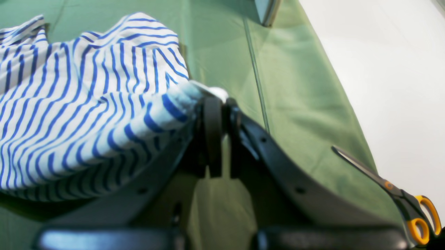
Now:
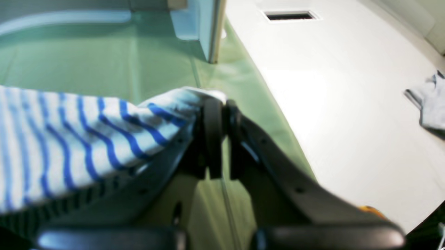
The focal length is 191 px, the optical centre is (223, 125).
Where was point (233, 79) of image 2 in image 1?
[288, 45]
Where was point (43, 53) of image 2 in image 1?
[99, 1]
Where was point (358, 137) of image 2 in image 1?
[425, 125]
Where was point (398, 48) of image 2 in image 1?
out of view
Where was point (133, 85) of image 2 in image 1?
[184, 41]
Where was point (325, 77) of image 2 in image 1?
[394, 54]
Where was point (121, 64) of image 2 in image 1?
[173, 18]
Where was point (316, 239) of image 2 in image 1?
on the gripper
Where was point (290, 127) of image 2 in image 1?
[348, 104]
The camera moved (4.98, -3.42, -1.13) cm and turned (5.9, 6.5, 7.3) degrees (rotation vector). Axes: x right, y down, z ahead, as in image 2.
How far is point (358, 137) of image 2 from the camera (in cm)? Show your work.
Same point in image 1: (425, 125)
Lens distortion: too large to triangulate
Depth ≈ 41.2 cm
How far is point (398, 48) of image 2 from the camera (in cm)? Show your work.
Same point in image 1: out of view, so can't triangulate
Depth ≈ 66.3 cm
